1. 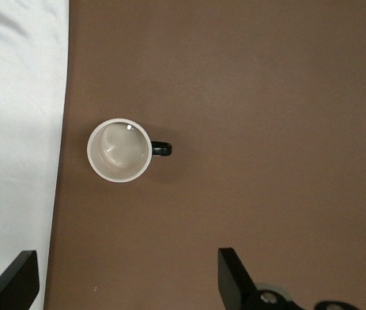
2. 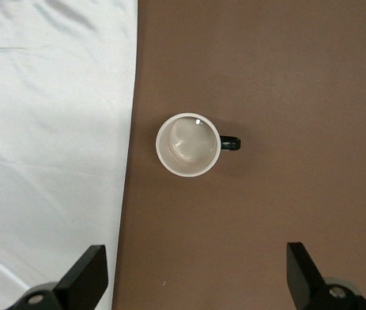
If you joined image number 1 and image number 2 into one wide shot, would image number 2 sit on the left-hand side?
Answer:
yes
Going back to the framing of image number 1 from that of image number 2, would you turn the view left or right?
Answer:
right
